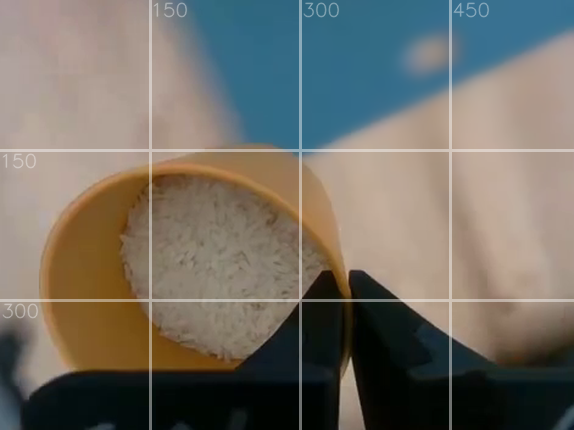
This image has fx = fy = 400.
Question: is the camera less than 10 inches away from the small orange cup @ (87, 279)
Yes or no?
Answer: yes

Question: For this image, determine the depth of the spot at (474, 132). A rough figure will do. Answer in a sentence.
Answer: The depth of the spot at (474, 132) is 10 inches.

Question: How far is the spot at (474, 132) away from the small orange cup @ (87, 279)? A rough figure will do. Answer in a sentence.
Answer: Between the spot at (474, 132) and the small orange cup @ (87, 279), the distance is 10 inches.

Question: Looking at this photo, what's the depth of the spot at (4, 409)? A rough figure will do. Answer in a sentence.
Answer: In camera coordinates, the spot at (4, 409) has a depth of 12 inches.

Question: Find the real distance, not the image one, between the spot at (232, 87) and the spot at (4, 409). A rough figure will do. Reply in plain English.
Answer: Straight-line distance, the spot at (232, 87) to the spot at (4, 409): 11 inches.

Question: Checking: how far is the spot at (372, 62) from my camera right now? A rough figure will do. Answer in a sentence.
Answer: The spot at (372, 62) sits 10 inches from the camera.

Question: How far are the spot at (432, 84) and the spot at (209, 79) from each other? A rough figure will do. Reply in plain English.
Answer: Straight-line distance, the spot at (432, 84) to the spot at (209, 79): 6 inches.

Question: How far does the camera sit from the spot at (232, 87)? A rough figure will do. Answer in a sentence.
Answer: Measured from the camera, the spot at (232, 87) is 10 inches away.

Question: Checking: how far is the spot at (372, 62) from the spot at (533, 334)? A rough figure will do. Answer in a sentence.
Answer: The spot at (533, 334) lies at a distance from the spot at (372, 62) of about 9 inches.

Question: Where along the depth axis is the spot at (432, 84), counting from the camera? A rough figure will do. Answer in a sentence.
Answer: Relative to the camera, the spot at (432, 84) sits at a depth of 10 inches.

